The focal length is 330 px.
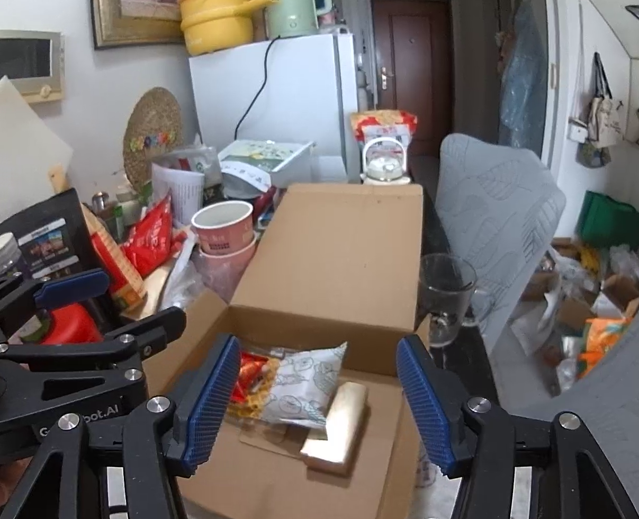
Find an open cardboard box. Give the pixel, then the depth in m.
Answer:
(273, 484), 0.278 m

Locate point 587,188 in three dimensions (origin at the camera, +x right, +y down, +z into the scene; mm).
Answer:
(1606, -415, 1427)

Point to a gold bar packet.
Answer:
[336, 426]

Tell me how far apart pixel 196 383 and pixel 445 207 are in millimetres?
770

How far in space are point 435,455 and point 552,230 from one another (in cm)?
45.2

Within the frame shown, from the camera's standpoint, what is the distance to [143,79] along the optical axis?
2.358 ft

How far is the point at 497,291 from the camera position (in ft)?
1.616

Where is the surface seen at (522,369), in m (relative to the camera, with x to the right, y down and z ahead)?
(0.874, 0.481, 1.155)

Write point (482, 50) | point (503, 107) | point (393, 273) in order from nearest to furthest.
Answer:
point (393, 273), point (503, 107), point (482, 50)

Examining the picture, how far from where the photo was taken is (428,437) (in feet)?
0.249

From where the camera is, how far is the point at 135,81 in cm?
68.5

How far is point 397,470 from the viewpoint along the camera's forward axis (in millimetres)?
202

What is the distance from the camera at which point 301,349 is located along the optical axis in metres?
0.404

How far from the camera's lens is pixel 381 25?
286.6 centimetres

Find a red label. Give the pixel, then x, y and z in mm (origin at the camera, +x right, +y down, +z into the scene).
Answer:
(249, 376), at (-79, 132, 348)

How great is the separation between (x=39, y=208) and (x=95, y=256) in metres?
0.110

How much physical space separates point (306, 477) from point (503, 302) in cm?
41.1

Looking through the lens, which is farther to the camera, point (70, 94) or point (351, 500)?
point (70, 94)

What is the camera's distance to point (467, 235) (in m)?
0.639

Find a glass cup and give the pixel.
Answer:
[445,294]

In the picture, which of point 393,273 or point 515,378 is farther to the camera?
point 515,378

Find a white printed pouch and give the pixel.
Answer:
(305, 384)
